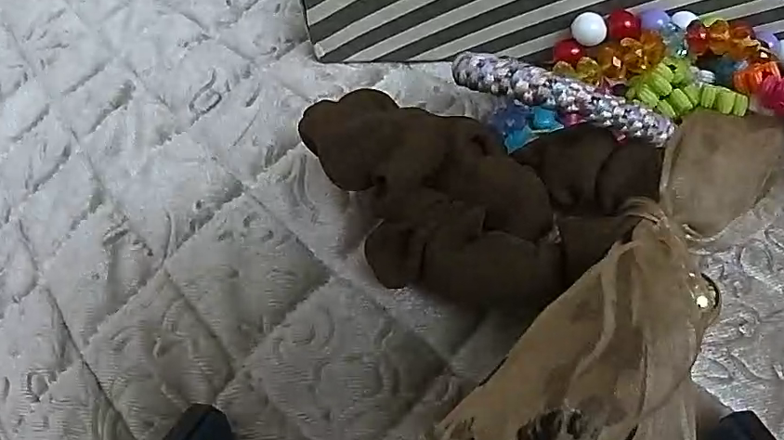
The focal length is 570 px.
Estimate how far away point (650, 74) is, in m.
0.136
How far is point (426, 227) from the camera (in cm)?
11.5
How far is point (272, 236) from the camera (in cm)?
13.4
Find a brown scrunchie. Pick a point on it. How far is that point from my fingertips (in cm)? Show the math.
Where the fingertips would meet: at (471, 413), depth ≈ 13.1 cm
Brown scrunchie: at (487, 227), depth ≈ 11.8 cm
Ahead = object depth - fingertip depth = 11.8 - 13.1 = -1.3 cm
Right of the fingertips ≈ 0.3 cm
Down from the fingertips ≈ -4.2 cm
Straight-line distance = √(ahead² + right² + down²) = √((-1.3)² + 0.3² + (-4.2)²) = 4.4 cm
